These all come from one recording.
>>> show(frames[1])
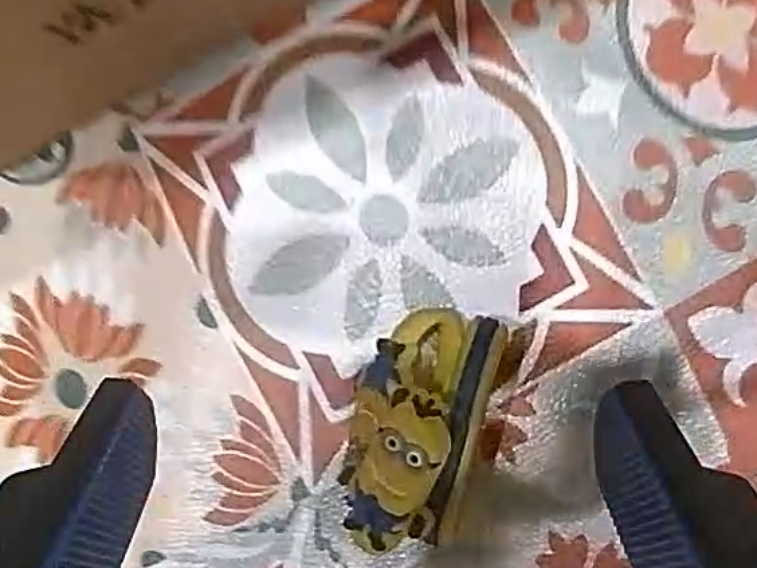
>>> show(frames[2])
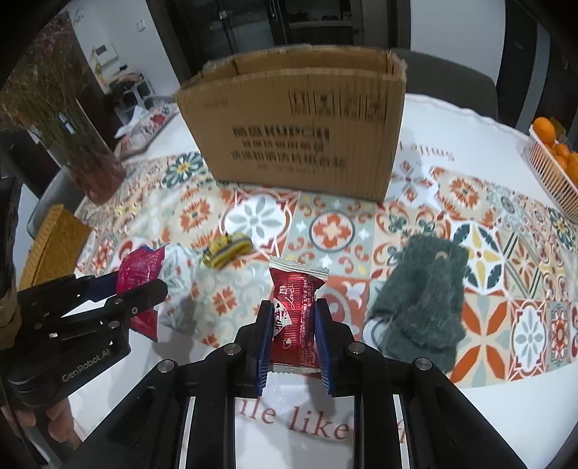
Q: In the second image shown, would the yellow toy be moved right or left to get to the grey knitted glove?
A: right
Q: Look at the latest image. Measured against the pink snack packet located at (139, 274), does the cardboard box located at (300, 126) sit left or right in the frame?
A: right
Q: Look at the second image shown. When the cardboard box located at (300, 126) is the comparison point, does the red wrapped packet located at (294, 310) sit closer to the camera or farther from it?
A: closer
